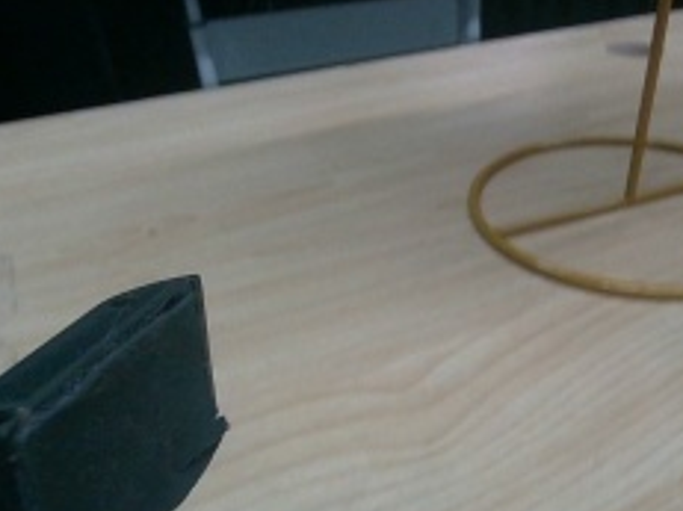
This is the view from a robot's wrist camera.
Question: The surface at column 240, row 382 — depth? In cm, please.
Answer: 22.8 centimetres.

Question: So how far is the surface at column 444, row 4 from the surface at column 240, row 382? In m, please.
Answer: 1.818 metres.

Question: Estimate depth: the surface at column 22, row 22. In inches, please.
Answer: 64.0 inches.

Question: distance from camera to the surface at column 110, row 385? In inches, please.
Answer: 2.9 inches.

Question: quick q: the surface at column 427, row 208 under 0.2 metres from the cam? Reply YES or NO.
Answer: NO.

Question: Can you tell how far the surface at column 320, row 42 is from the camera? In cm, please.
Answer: 179.3 centimetres.

